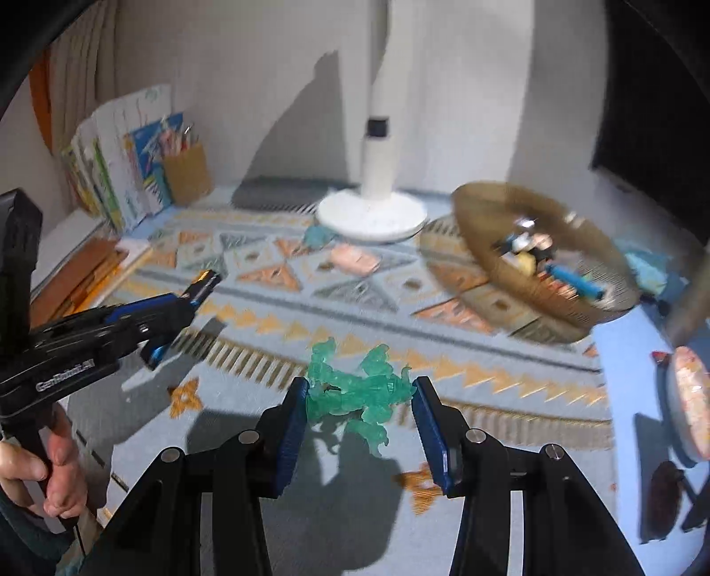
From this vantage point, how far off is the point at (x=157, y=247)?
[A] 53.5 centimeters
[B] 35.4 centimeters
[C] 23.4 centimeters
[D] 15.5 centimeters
[B]

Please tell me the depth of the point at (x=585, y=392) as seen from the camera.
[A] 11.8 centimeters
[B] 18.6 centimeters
[B]

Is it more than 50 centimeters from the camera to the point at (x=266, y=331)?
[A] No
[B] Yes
[A]

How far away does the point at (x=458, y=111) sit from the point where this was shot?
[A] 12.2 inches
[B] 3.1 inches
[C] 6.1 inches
[A]

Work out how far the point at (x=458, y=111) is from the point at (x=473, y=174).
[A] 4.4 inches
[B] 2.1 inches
[A]

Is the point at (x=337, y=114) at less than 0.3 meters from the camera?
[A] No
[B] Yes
[A]

